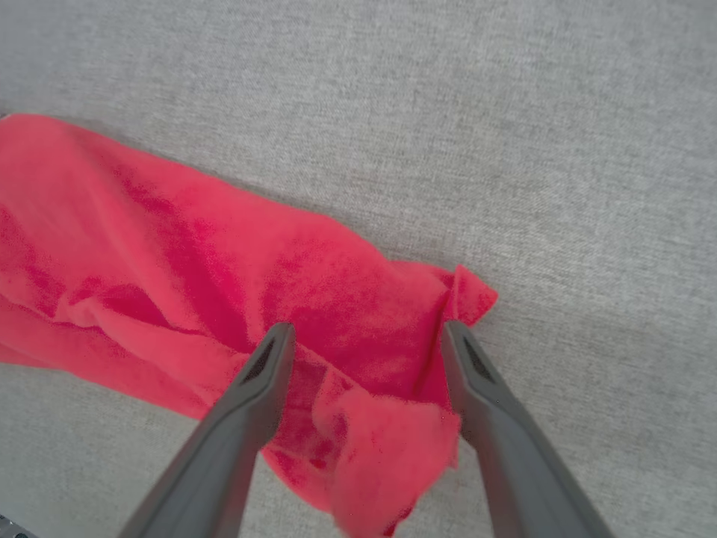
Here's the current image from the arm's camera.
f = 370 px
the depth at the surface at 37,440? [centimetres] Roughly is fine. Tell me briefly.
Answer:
The camera is 17 centimetres from the surface at 37,440.
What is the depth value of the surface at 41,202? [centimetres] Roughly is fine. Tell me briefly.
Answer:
The depth is 13 centimetres.
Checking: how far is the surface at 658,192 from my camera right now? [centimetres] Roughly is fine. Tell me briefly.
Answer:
Depth: 12 centimetres.
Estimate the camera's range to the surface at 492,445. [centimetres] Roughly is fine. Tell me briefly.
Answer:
The depth is 7 centimetres.
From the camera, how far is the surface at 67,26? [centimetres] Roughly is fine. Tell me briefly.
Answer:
Roughly 17 centimetres.
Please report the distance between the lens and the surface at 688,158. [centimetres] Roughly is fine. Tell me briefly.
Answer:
Looks like 12 centimetres.
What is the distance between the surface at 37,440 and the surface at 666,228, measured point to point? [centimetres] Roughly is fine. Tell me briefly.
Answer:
28 centimetres or so.
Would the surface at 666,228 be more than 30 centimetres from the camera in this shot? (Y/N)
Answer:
N.
